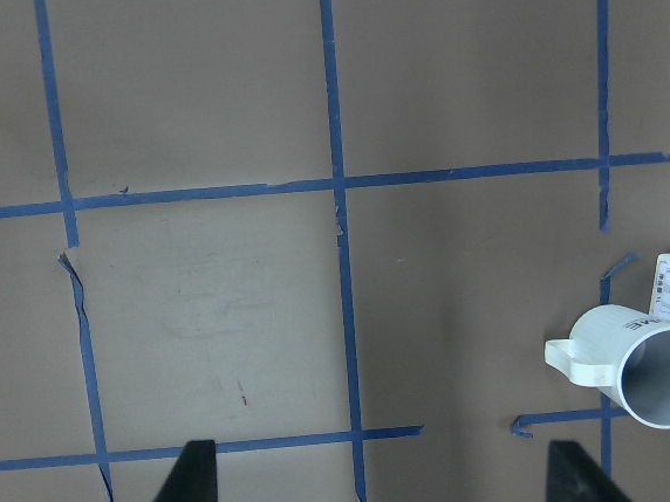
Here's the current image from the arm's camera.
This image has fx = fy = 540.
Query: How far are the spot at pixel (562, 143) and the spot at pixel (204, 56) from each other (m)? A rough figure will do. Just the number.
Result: 0.32
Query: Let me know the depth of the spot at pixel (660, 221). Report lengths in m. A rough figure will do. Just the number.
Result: 0.50
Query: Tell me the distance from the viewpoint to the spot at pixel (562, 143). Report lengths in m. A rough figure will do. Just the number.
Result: 0.49
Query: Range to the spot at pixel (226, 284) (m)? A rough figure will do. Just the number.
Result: 0.49
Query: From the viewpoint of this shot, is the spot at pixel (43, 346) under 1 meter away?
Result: yes
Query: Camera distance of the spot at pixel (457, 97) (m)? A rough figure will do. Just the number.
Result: 0.48
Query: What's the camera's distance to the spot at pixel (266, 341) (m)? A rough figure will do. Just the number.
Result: 0.50
